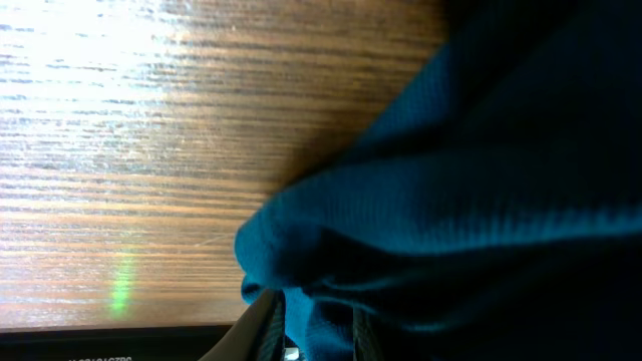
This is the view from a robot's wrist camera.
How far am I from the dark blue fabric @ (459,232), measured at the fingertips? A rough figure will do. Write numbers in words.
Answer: forty-six millimetres
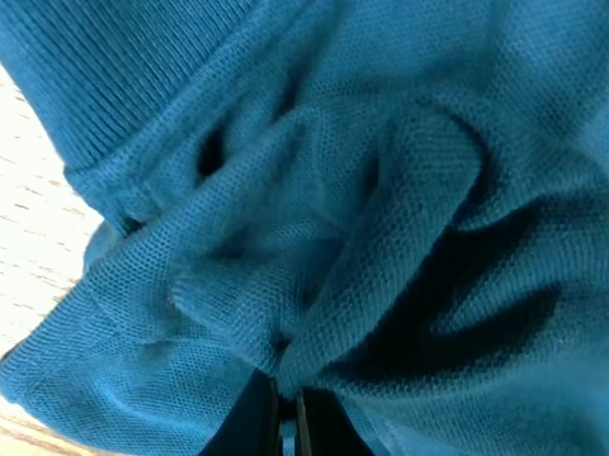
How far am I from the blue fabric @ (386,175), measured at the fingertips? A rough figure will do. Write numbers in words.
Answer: fifty-two millimetres
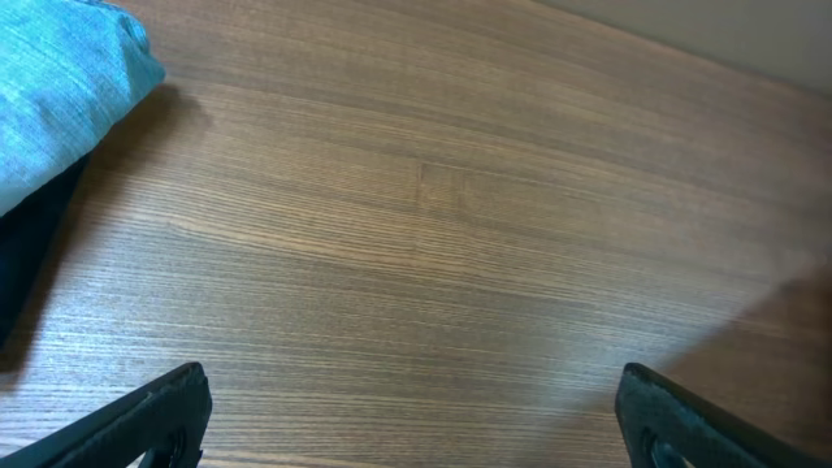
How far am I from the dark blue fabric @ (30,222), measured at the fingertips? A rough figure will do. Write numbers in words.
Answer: two hundred fifty-two millimetres
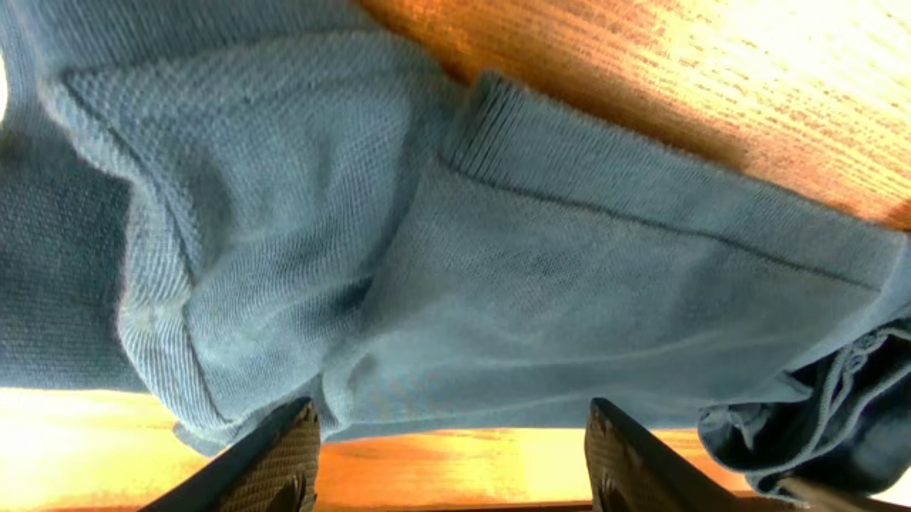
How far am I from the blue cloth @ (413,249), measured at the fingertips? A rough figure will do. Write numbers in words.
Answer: fifty-nine millimetres
